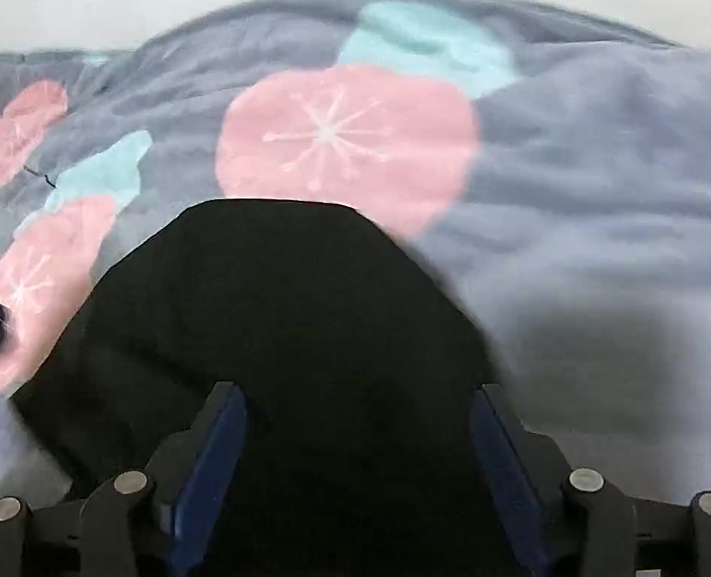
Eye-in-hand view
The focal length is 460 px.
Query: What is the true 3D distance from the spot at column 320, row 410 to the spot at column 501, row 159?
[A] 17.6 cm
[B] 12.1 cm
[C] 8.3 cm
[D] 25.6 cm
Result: [A]
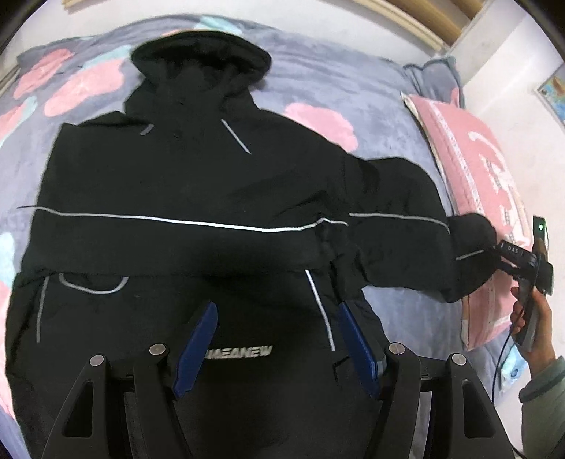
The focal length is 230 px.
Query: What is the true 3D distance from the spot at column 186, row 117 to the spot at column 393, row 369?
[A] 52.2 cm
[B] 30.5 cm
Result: [B]
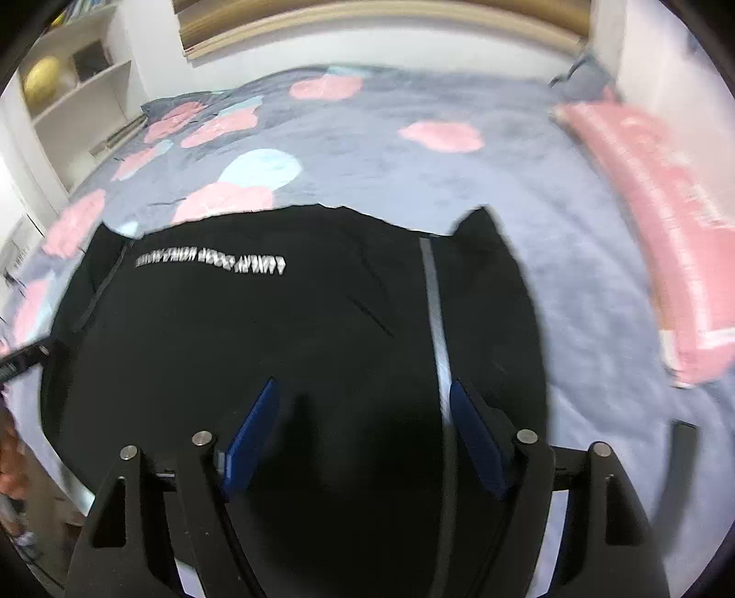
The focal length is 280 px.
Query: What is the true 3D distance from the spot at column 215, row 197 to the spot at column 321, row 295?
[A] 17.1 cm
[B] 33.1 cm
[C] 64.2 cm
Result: [B]
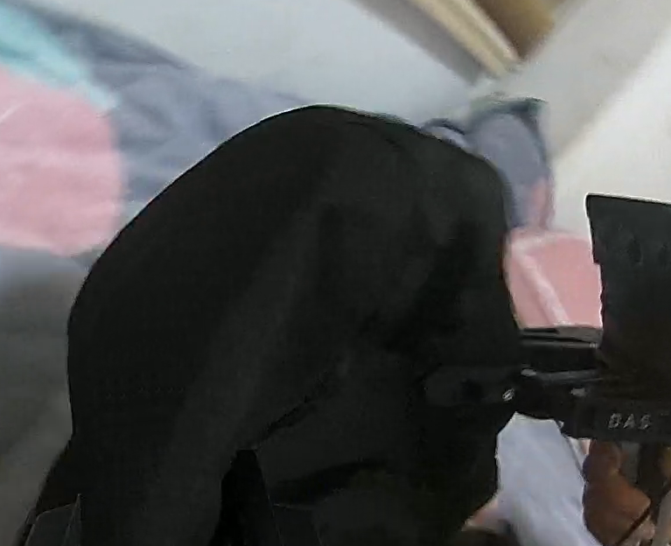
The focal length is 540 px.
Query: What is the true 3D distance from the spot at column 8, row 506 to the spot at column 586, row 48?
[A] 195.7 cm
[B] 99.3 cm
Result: [B]
